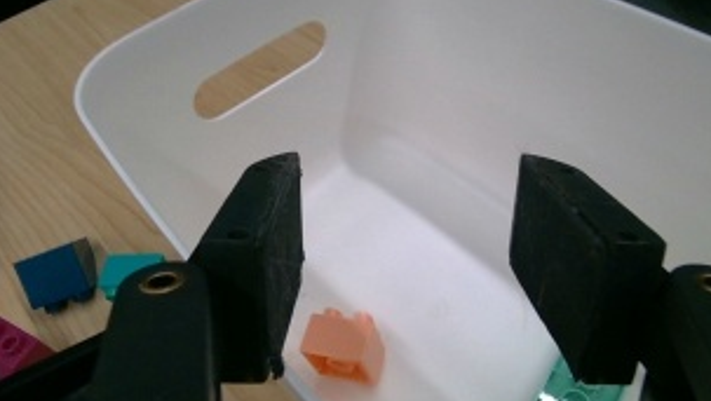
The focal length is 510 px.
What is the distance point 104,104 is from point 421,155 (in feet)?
0.65

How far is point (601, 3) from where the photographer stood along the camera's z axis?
0.20 m

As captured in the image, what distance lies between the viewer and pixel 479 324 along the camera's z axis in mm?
271

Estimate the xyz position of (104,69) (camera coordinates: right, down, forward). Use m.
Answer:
(-0.098, -0.052, 0.199)

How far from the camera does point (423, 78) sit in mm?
301

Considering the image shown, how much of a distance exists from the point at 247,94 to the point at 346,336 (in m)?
0.23

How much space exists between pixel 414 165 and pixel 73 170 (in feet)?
0.80

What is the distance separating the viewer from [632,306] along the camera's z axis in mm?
74

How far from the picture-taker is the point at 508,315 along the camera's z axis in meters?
0.27

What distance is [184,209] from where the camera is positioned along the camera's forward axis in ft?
0.83

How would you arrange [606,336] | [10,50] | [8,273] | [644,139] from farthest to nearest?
[10,50] > [8,273] > [644,139] > [606,336]

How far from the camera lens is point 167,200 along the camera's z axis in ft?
0.78

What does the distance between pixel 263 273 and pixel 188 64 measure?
0.18 m

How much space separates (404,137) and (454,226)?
0.07 metres

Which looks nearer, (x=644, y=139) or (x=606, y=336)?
(x=606, y=336)

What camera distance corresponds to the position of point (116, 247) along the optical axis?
0.33 metres

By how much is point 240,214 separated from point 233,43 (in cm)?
18.1

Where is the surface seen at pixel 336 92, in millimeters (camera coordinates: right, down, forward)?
(-11, -66, 309)

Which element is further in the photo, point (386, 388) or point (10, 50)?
point (10, 50)

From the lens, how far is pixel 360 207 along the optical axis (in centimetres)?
32.3

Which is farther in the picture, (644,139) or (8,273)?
(8,273)

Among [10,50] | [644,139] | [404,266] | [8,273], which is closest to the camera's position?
[644,139]

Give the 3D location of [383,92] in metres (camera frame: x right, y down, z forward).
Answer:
(0.018, -0.068, 0.319)
